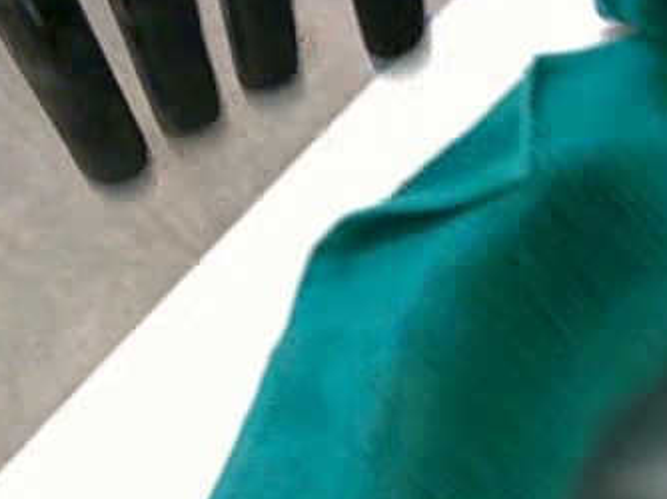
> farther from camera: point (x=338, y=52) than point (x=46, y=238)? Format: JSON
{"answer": true}
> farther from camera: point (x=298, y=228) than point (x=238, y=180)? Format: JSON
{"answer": false}
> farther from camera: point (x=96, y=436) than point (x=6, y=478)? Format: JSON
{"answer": false}
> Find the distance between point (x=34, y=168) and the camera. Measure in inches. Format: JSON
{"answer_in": 26.6}
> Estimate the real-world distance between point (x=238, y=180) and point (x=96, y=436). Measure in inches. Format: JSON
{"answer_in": 11.4}
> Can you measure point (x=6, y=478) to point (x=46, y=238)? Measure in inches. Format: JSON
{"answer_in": 7.8}
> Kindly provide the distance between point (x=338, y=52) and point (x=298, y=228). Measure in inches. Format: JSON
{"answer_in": 10.7}
